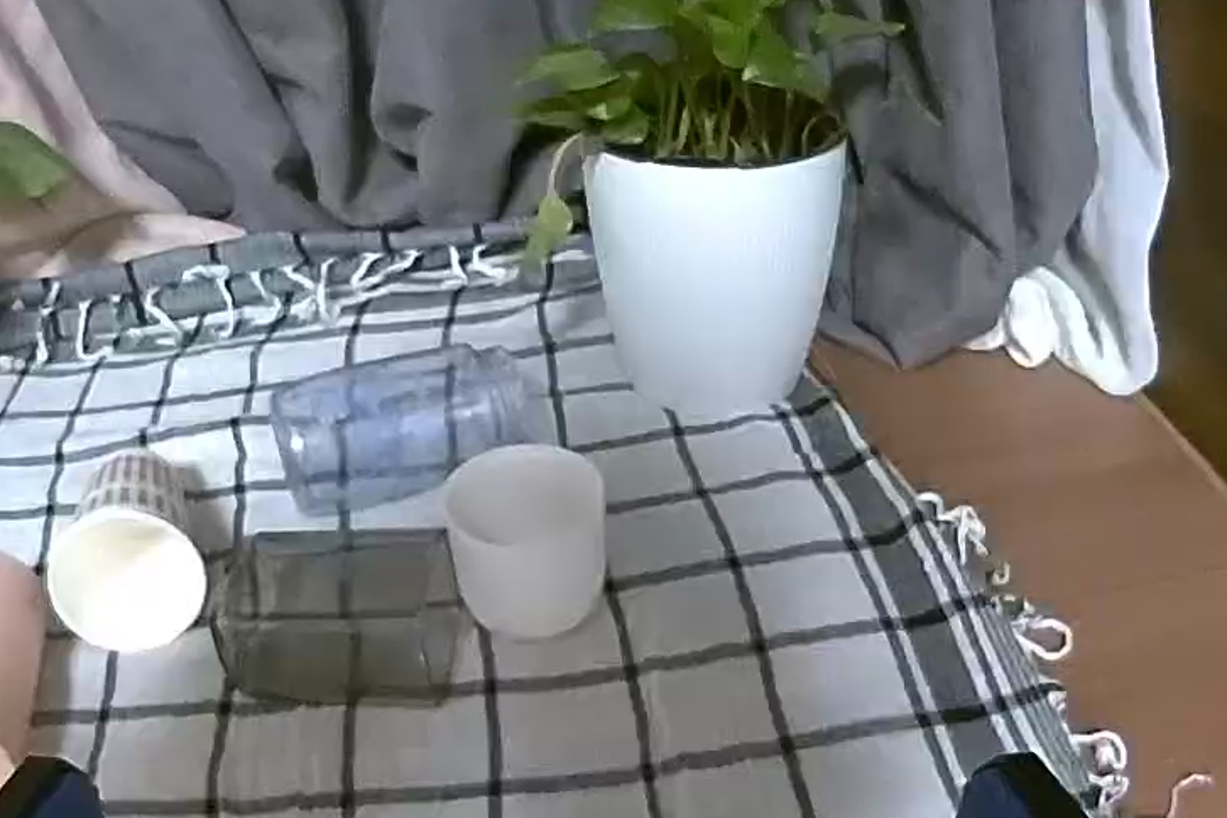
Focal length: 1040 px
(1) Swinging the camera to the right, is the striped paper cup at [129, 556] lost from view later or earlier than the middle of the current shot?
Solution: earlier
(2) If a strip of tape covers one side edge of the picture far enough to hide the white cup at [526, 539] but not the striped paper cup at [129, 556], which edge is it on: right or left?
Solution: right
